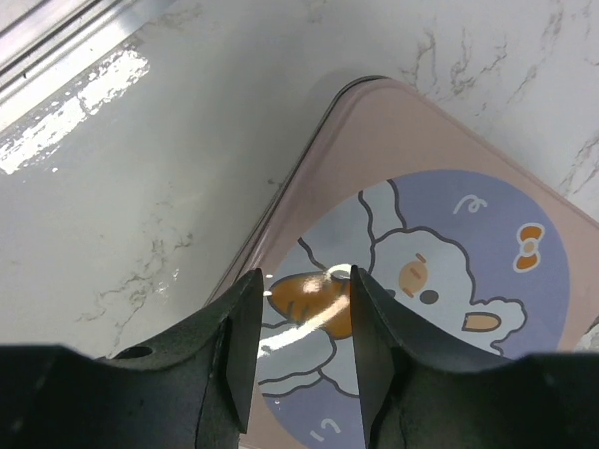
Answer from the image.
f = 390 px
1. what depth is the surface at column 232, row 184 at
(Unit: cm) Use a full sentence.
Relative to the camera, the surface at column 232, row 184 sits at a depth of 20.4 centimetres.
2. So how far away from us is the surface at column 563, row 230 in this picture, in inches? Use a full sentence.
From the lens, the surface at column 563, row 230 is about 7.3 inches away.
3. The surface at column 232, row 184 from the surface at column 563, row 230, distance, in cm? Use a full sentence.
The estimated distance from the surface at column 563, row 230 to the surface at column 232, row 184 is 16.5 centimetres.
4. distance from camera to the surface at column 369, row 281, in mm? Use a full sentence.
The surface at column 369, row 281 has a depth from the camera of 126 millimetres.
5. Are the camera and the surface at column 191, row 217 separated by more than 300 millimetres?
nope
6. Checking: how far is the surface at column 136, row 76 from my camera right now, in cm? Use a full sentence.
The distance from the camera to the surface at column 136, row 76 is 17.4 centimetres.
